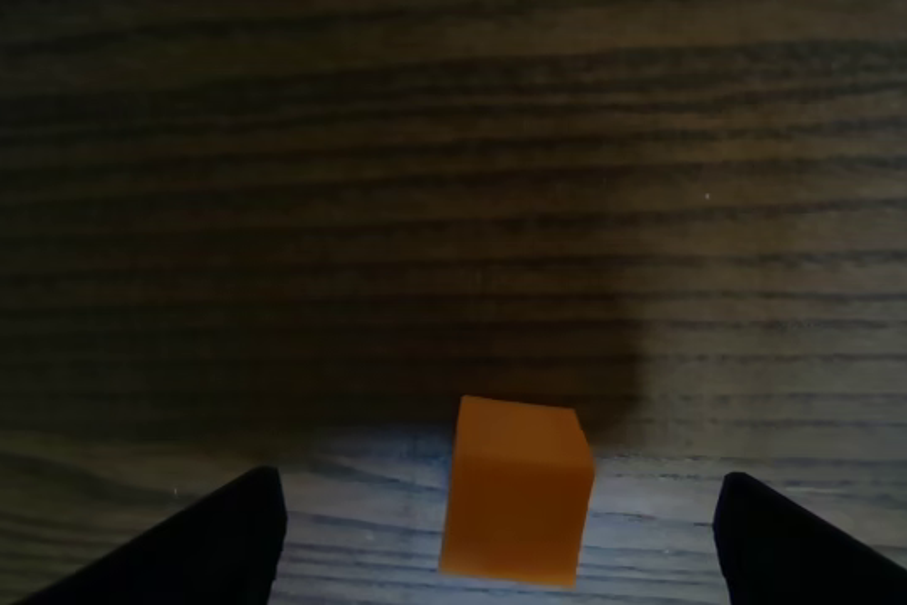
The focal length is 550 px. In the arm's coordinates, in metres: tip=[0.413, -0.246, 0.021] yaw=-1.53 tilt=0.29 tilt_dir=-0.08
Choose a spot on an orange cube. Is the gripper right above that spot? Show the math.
Orange cube: at (514, 488)
Spot straight below the gripper: (495, 501)
Error right in the picture: about 0.004 m
Error up in the picture: about 0.003 m
Picture right, in the arm's axes = (cos(yaw), sin(yaw)) = (cos(-1.53), sin(-1.53)) = (0.041, -0.999)
Picture up, in the arm's axes = (-sin(yaw), cos(yaw)) = (0.999, 0.041)
Move = error right * picture right + error up * picture up = 0.004 * (0.041, -0.999) + 0.003 * (0.999, 0.041) = (0.003, -0.004) m
New position = tip + move = (0.413, -0.246) + (0.003, -0.004) = (0.416, -0.250) m
Length of the move = sqrt(0.003^2 + (-0.004)^2) = 0.005 m
Lined up (within 0.02 m)? 0.005 < 0.02, so yes
